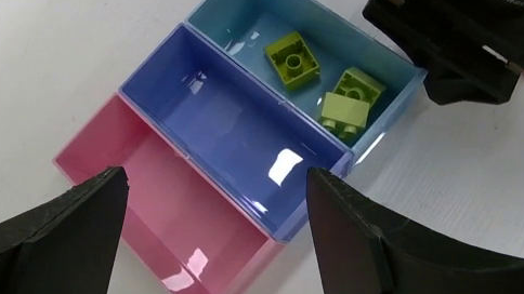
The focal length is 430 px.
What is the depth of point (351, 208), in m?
0.101
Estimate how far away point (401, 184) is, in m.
0.328
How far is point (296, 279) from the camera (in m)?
0.325
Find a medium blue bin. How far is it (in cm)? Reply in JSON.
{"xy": [253, 145], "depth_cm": 36.1}
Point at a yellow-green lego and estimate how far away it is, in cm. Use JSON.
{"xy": [297, 67], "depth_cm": 35.0}
